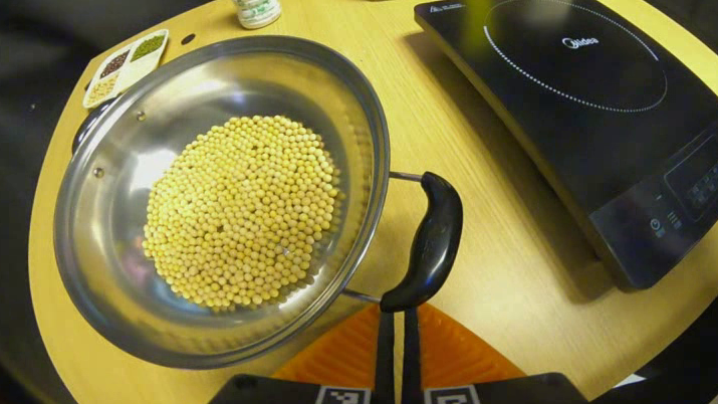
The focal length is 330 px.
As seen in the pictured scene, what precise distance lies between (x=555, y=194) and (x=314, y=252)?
0.18m

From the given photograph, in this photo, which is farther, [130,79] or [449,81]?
[130,79]

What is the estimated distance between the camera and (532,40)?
0.731 ft

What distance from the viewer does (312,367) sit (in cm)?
9.5

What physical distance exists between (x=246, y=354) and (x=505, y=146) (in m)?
0.24

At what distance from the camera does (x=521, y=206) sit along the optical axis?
0.704 feet

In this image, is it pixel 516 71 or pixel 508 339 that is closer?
pixel 508 339

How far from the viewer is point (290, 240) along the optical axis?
221mm

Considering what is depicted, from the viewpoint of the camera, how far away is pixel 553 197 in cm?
21.1

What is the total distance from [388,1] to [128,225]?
452 mm

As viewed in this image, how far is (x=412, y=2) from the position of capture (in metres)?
0.36

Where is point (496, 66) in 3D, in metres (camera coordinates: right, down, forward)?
(0.108, -0.119, 0.215)

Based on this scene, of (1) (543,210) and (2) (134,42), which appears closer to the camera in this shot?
(1) (543,210)

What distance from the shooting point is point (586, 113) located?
0.18 m

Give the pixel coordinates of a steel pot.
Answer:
[378, 121]

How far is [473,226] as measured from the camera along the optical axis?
0.708 feet

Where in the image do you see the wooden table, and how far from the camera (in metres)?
[500, 281], 0.194 metres

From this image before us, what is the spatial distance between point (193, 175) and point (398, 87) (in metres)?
0.21

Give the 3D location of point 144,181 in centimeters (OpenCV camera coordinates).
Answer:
(-20.4, -1.3, 25.4)

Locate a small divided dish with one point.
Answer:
(127, 65)

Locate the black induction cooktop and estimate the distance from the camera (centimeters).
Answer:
(585, 102), 18.7 centimeters
